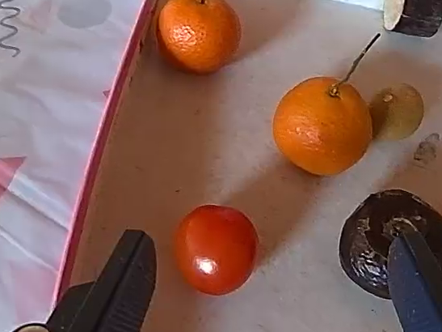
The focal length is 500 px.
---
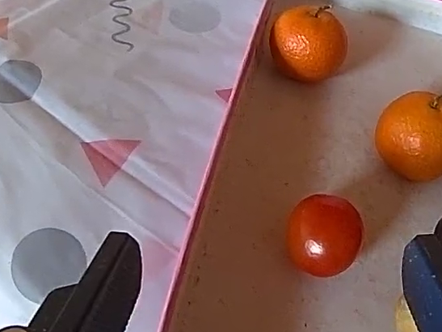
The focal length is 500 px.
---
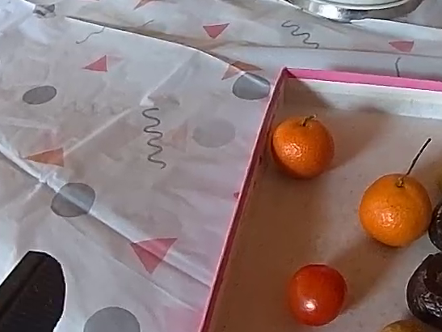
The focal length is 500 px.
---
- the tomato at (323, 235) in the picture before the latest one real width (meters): 0.03
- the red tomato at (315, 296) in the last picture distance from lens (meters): 0.22
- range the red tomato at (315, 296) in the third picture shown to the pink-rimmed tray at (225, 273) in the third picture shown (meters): 0.04
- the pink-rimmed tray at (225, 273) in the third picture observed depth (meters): 0.23
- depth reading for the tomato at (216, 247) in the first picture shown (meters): 0.16
